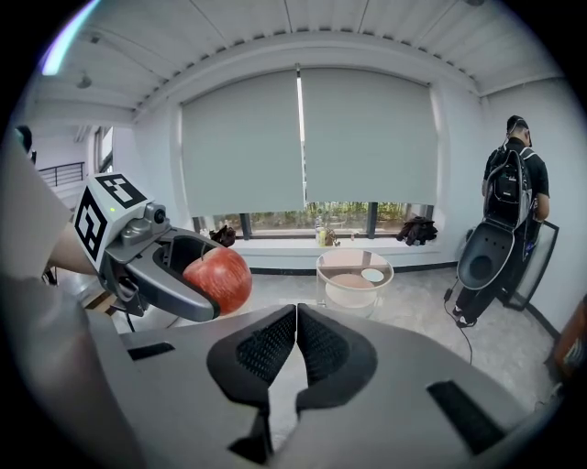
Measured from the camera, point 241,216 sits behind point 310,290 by 0.35 m.
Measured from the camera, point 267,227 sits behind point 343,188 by 0.48 m.
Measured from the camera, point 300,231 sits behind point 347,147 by 0.57 m.
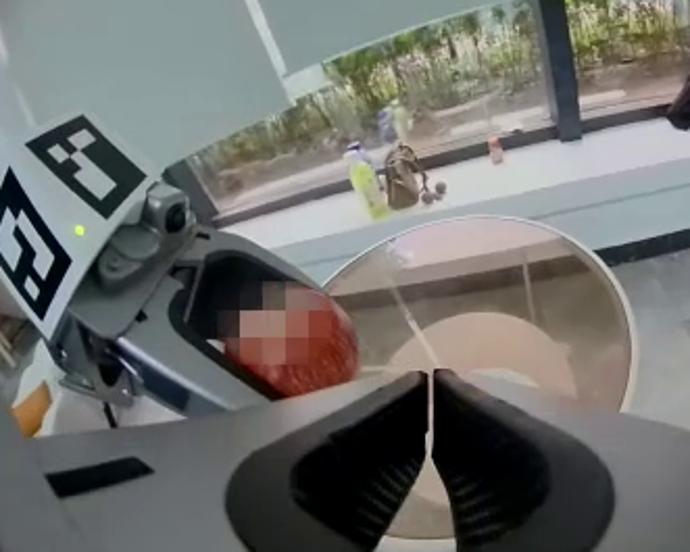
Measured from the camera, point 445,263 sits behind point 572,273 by 0.22 m.
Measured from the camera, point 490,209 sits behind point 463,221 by 0.15 m.
